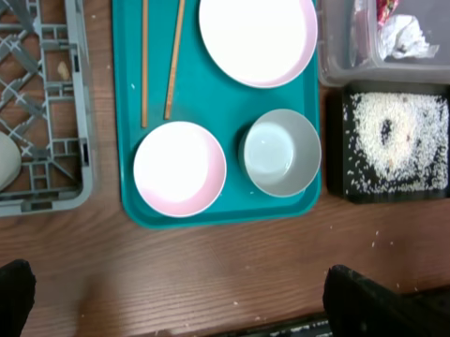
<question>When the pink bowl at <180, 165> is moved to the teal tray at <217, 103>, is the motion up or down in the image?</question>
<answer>Up</answer>
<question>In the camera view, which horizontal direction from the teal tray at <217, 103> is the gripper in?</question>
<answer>Left</answer>
